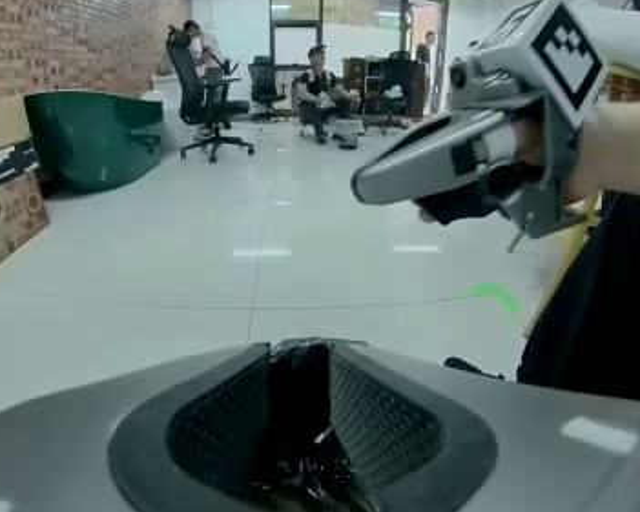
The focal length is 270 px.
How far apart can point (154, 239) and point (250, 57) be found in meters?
4.59

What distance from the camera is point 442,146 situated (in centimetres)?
15.2

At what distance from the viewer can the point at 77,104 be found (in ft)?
3.35

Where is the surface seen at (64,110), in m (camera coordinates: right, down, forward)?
(-1.378, -0.748, 0.992)

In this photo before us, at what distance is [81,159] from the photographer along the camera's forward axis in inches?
49.65

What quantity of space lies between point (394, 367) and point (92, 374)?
770mm

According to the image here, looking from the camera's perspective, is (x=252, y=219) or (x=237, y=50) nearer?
(x=252, y=219)

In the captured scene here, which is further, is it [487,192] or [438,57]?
[438,57]

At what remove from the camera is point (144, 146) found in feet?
5.57

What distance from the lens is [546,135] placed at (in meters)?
0.14

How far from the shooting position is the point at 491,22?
383.7 cm

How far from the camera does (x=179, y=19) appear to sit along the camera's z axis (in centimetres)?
297.3

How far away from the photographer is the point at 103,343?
61.5 centimetres

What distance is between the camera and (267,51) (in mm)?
4046

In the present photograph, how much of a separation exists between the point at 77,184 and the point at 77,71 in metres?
1.05

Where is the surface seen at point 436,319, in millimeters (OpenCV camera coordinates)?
(346, 194, 800)

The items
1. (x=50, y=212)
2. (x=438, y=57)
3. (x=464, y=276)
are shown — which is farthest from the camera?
(x=438, y=57)

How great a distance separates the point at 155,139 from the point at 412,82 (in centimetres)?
358.4

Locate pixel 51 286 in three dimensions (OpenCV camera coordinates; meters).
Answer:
(-0.954, 0.148, 0.741)

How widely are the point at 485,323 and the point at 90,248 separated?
1508mm

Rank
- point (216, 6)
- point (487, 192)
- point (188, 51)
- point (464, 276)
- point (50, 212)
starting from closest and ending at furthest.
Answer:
point (487, 192) → point (464, 276) → point (50, 212) → point (188, 51) → point (216, 6)

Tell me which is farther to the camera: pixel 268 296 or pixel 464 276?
pixel 464 276

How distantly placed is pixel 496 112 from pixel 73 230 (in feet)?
5.29
